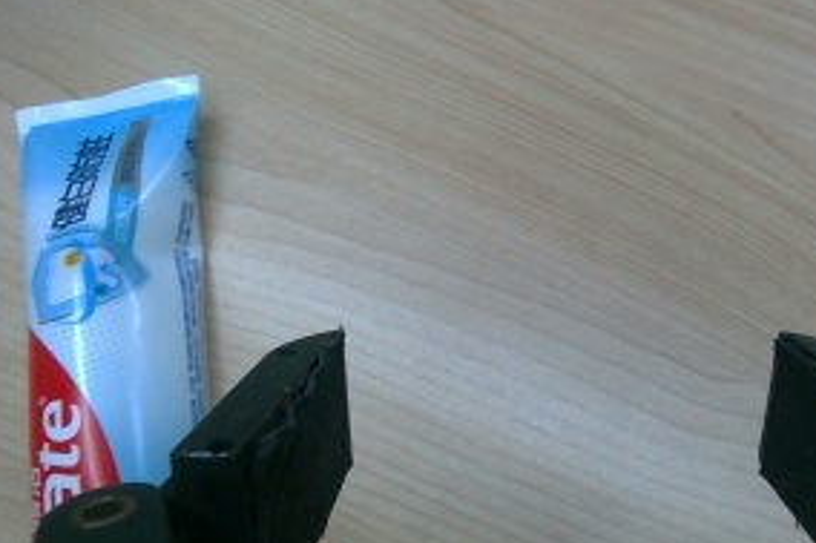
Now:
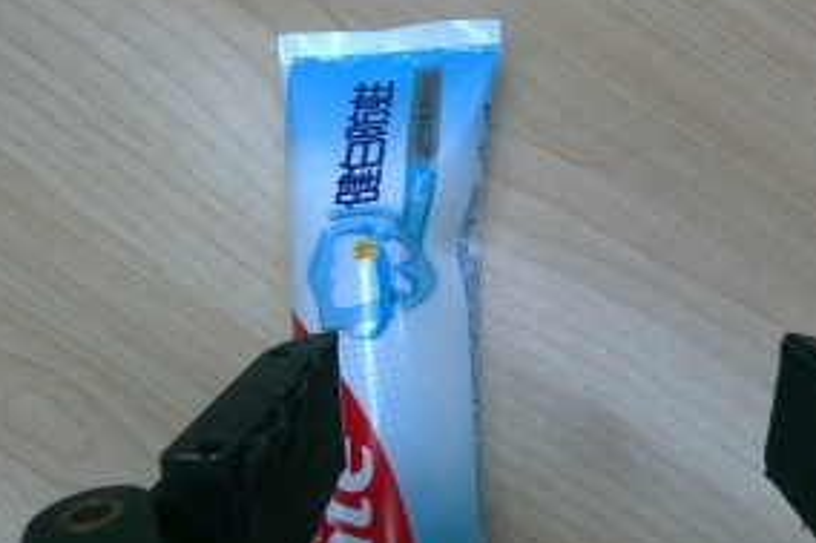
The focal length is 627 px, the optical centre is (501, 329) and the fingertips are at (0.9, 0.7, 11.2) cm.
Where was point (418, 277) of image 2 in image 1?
[122, 273]
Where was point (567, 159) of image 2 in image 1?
[275, 175]
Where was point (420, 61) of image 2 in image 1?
[135, 115]
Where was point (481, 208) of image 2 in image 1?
[197, 221]
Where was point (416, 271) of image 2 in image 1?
[121, 269]
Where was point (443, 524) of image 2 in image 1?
[149, 459]
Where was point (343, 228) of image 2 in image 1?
[57, 245]
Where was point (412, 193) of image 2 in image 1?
[116, 211]
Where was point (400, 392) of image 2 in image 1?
[106, 360]
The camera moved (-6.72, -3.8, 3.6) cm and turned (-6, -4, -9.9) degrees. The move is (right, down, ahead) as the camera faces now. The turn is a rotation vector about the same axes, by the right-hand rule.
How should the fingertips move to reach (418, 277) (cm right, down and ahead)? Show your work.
In image 1: (122, 273)
Lens distortion: small
With the camera's turn undone = (122, 273) rotated by (6, 4, 9.9) degrees = (193, 150)
Parallax in x = 193 − 418 = -225 px
Pixels from centre = 193 − 501 = -308 px
Depth = (focal length × move right − pixels from centre × move ahead) ÷ parallax = (627 × (-6.72) − (-308) × 3.6) ÷ (-225) = (-4213.44 − (-1108.8)) ÷ (-225) = -3104.64 ÷ (-225) = 13.8 cm
Right of the camera = (x − centre x) × depth ÷ focal length = (418 − 501) × 13.8 ÷ 627 = -1.8 cm
Down from the camera = (y − centre y) × depth ÷ focal length = (277 − 329) × 13.8 ÷ 627 = -1.1 cm
Offset = (right, down, depth) − fingertips = (-1.8, -1.1, 13.8) − (0.9, 0.7, 11.2) = (-2.7, -1.8, 2.6) cm
Between the fingers? no
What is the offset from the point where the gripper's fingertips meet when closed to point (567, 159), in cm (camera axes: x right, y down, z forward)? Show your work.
In image 1: (275, 175)
Lens distortion: small
With the camera's turn undone = (275, 175) rotated by (6, 4, 9.9) degrees = (352, 74)
Parallax in x = 352 − 567 = -215 px
Pixels from centre = 352 − 501 = -149 px
Depth = (focal length × move right − pixels from centre × move ahead) ÷ parallax = (627 × (-6.72) − (-149) × 3.6) ÷ (-215) = (-4213.44 − (-536.4)) ÷ (-215) = -3677.04 ÷ (-215) = 17.1 cm
Right of the camera = (x − centre x) × depth ÷ focal length = (567 − 501) × 17.1 ÷ 627 = 1.8 cm
Down from the camera = (y − centre y) × depth ÷ focal length = (159 − 329) × 17.1 ÷ 627 = -4.6 cm
Offset = (right, down, depth) − fingertips = (1.8, -4.6, 17.1) − (0.9, 0.7, 11.2) = (0.9, -5.3, 5.9) cm
Between the fingers? no
